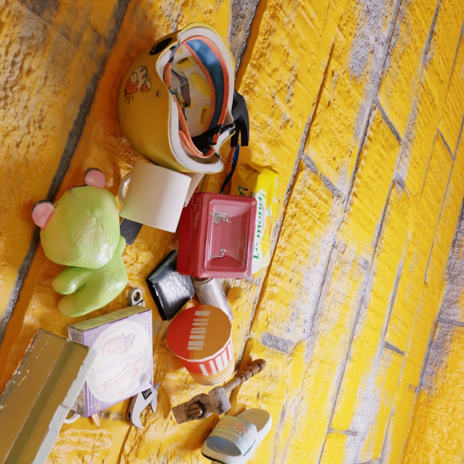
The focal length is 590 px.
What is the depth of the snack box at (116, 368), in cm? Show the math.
Opposite edges: (150, 309), (81, 415)
Physical size ~ 20.8 cm
Size in the image = sqrt((150 - 81)**2 + (415 - 309)**2) = 126 px
Distance = focal length * physical size / size in the image = 590 * 20.8 / 126 = 97.4 cm
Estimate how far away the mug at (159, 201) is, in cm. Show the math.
Opposite edges: (120, 184), (184, 205)
Physical size ~ 10.7 cm
Size in the image = sqrt((184 - 120)**2 + (205 - 184)**2) = 67 px
Distance = focal length * physical size / size in the image = 590 * 10.7 / 67 = 94.2 cm
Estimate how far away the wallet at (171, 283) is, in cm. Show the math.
Opposite edges: (175, 249), (163, 320)
Physical size ~ 13.3 cm
Size in the image = sqrt((175 - 163)**2 + (320 - 249)**2) = 72 px
Distance = focal length * physical size / size in the image = 590 * 13.3 / 72 = 109.0 cm
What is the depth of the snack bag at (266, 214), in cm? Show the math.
Opposite edges: (258, 165), (252, 273)
Physical size ~ 22.6 cm
Size in the image = sqrt((258 - 252)**2 + (273 - 165)**2) = 108 px
Distance = focal length * physical size / size in the image = 590 * 22.6 / 108 = 123.5 cm
